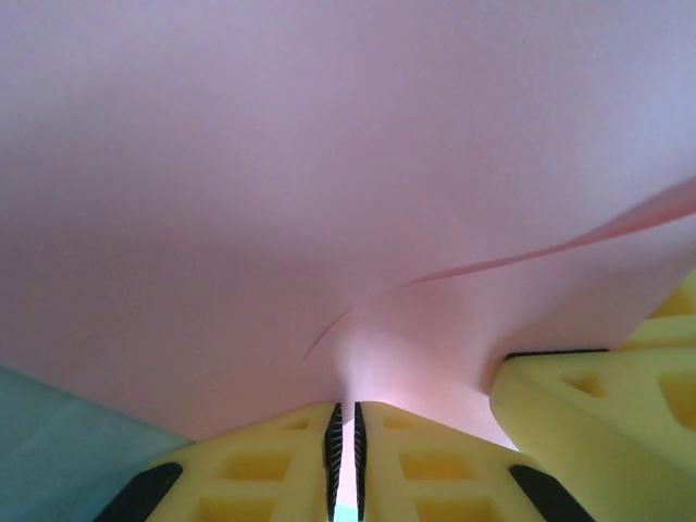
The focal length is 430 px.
Determine whether the spot at column 610, row 458 is positioned at a distance of less than 100 millimeters from the camera. Reply YES or NO.
YES
Is the spot at column 525, row 418 less than 140 millimeters away from where the picture was taken? Reply YES or NO.
YES
Depth reading at the spot at column 579, row 328?
approx. 81 millimeters
please estimate depth for the spot at column 605, row 273
approx. 78 millimeters
Camera-to-spot at column 213, row 228 range?
approx. 61 millimeters
How far is the spot at column 612, row 280 from where the picture was taken?
approx. 78 millimeters
What distance is the spot at column 243, row 431 from the camera at?
approx. 75 millimeters
How far is the spot at column 525, row 418 from the spot at column 605, row 273?
approx. 30 millimeters
